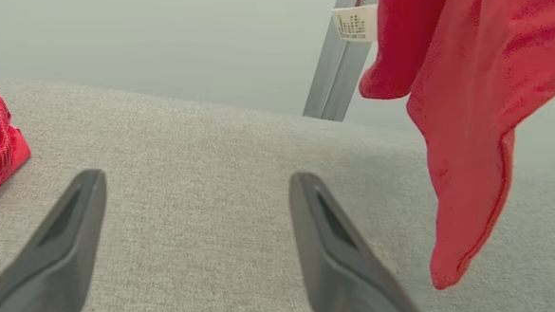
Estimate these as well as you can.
**Question:** Work out how far the point at (350, 256) is from the camera's viewpoint.
**Answer:** I'd say 3.3 inches.

**Question:** Work out how far the point at (390, 138) is from the camera's viewpoint.
**Answer:** I'd say 19.9 inches.

**Question:** Work out how far the point at (153, 55) is from the camera's viewpoint.
**Answer:** I'd say 29.5 inches.

**Question:** Work out how far the point at (267, 174) is from the camera's viewpoint.
**Answer:** I'd say 14.7 inches.

**Question:** Work out how far the point at (288, 59) is from the camera's viewpoint.
**Answer:** I'd say 31.0 inches.

**Question:** Work out how far the point at (276, 291) is from the camera's viewpoint.
**Answer:** I'd say 10.6 inches.

**Question:** how far is the point at (276, 291) from the point at (267, 174) in real life
**Answer:** Around 4.8 inches.

